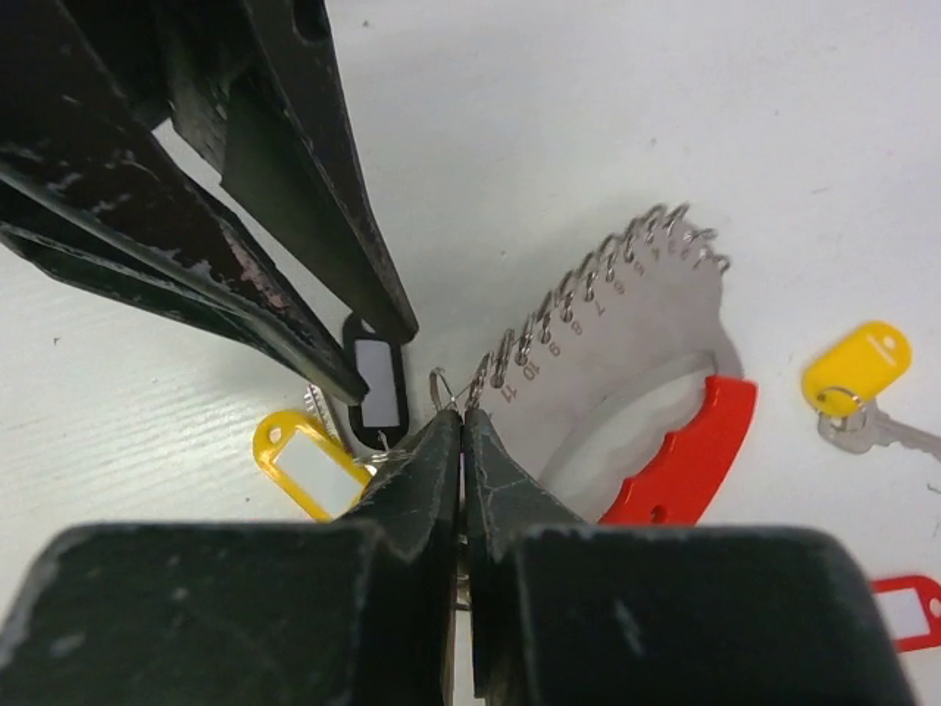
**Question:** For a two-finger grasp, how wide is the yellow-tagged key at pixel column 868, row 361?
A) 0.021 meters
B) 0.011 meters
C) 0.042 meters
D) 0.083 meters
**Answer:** A

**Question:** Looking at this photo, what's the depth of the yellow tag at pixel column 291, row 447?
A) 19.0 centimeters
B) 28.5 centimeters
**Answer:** A

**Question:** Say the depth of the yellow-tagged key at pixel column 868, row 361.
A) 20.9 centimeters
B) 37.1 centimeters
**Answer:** A

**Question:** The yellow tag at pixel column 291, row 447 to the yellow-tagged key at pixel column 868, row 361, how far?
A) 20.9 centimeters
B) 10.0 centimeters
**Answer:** A

